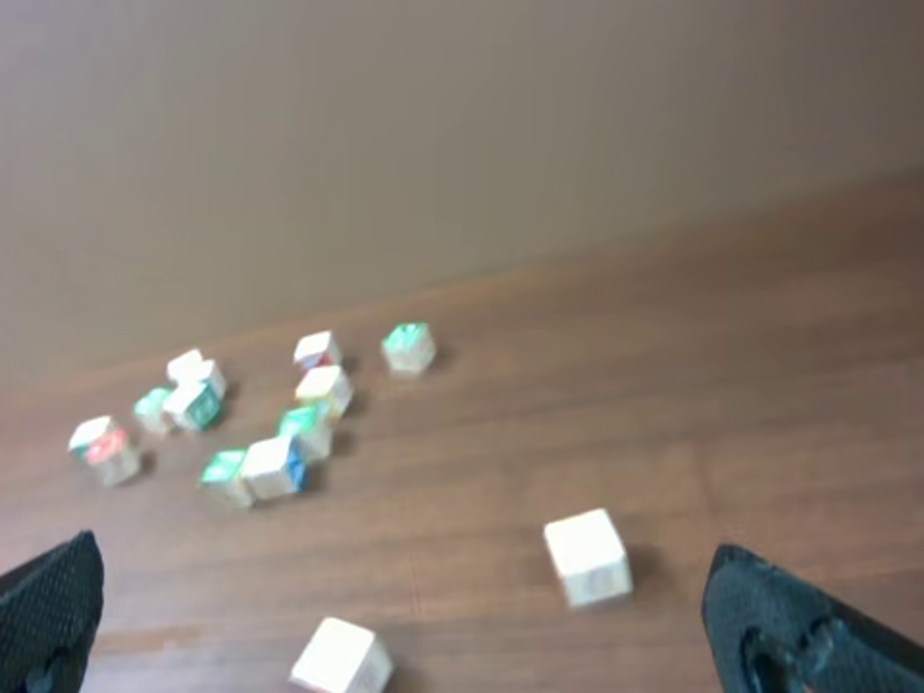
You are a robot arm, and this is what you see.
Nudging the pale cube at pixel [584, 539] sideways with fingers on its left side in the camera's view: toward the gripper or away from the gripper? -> away from the gripper
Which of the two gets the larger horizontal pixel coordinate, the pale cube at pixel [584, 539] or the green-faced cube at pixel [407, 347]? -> the pale cube
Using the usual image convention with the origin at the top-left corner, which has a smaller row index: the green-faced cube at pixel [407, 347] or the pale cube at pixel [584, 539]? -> the green-faced cube
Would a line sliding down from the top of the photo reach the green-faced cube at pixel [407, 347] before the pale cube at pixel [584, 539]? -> yes
